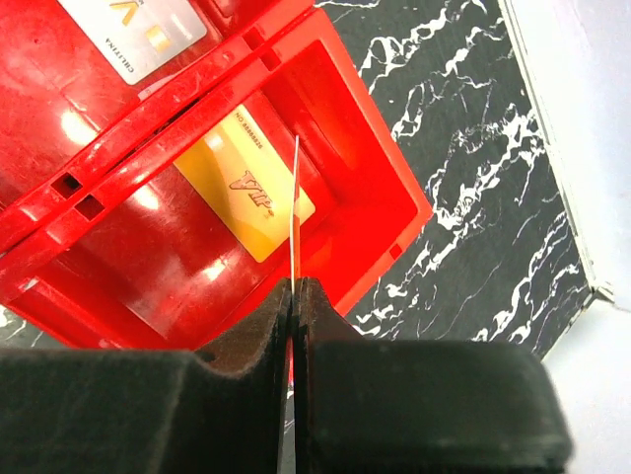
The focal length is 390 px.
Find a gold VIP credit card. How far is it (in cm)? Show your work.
Pixel: (233, 167)
Edge pixels: (216, 212), (280, 158)
Size in pixels = sqrt((280 - 216)^2 + (212 - 158)^2) = 84 px
Real size: about 5.2 cm
Distance from the camera = focal length * real size / size in pixels = 390 * 5.2 / 84 = 24.1 cm
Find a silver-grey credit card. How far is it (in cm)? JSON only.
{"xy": [139, 35], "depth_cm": 19.8}
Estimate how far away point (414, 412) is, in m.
0.030
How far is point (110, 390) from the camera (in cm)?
3.1
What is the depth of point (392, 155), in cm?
19.5
